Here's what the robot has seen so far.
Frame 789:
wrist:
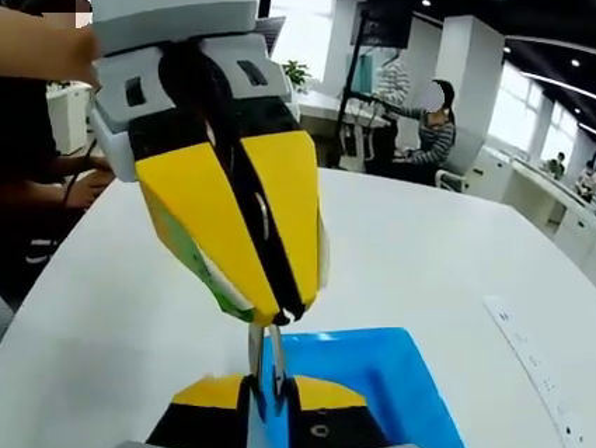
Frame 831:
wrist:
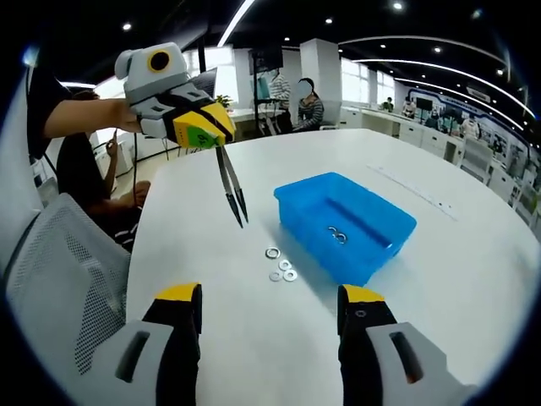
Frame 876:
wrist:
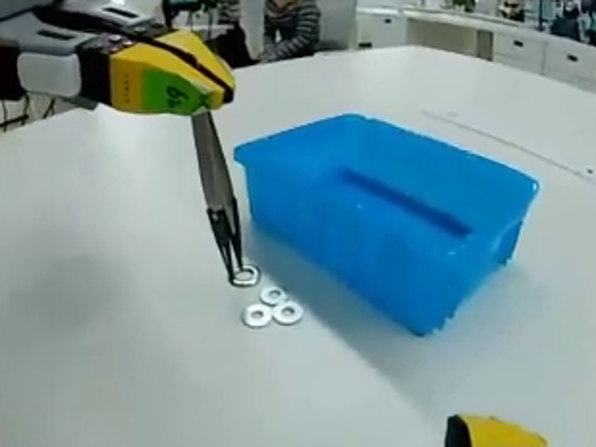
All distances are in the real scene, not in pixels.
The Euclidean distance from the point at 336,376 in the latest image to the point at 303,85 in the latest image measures 56 cm.
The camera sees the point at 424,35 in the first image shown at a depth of 360 cm.
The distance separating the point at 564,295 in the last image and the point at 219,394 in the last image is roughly 21 cm.
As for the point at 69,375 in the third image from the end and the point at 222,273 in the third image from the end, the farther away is the point at 69,375 in the third image from the end.
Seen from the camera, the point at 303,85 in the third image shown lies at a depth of 65 cm.
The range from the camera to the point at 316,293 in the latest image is 22 cm.
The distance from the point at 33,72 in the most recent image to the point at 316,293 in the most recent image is 18 cm.
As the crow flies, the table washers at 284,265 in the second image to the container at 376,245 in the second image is 13 cm.
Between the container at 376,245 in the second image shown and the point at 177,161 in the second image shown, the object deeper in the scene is the point at 177,161 in the second image shown.
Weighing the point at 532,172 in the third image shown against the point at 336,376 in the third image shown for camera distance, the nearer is the point at 336,376 in the third image shown.
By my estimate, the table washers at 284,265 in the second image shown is 20 cm from the camera.
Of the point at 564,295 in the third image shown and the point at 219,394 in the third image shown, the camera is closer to the point at 219,394 in the third image shown.
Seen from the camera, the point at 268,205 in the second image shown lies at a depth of 31 cm.
